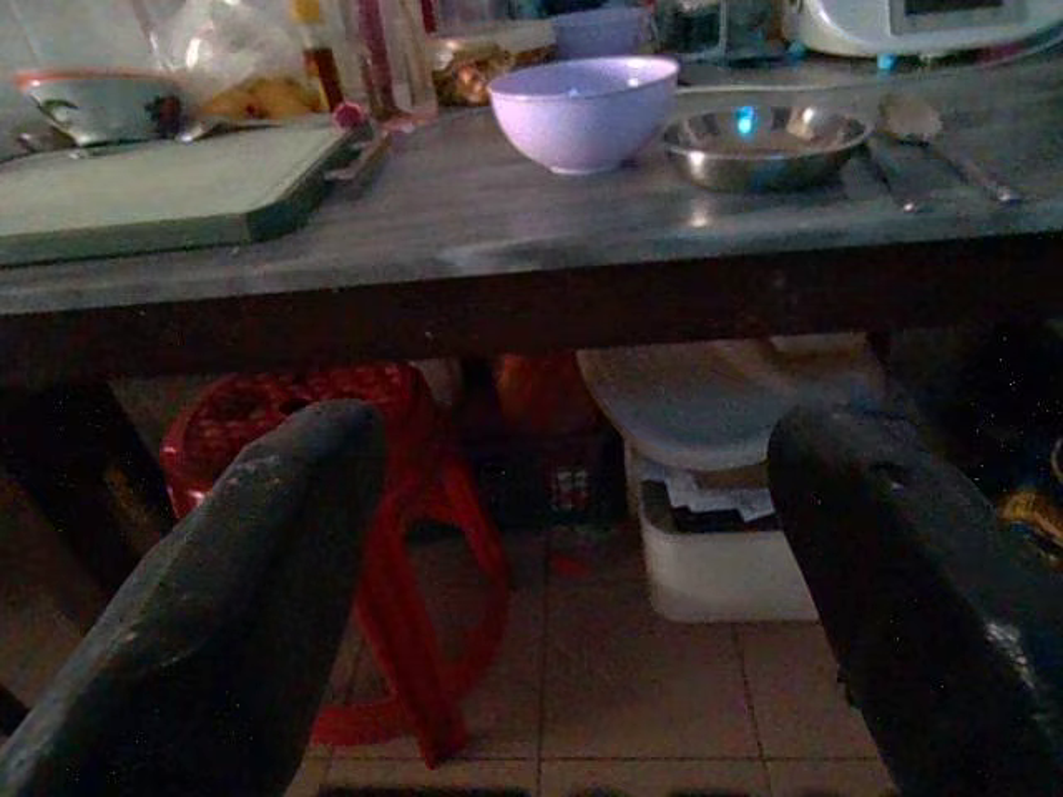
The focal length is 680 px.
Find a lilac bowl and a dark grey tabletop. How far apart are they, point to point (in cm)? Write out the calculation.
Lilac bowl: at (582, 113), depth ~ 44.7 cm
Dark grey tabletop: at (497, 218), depth ~ 42.7 cm
Offset across the image ~ 9.3 cm
Depth offset = 44.7 - 42.7 = 2.0 cm
Straight-line distance = sqrt(offset across the image**2 + depth offset**2) = sqrt(9.3**2 + 2.0**2) = 9.5 cm
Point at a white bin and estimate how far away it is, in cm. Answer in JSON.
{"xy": [713, 498], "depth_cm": 89.1}
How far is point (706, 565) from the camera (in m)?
0.93
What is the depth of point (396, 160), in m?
0.57
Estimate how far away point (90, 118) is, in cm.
67.2
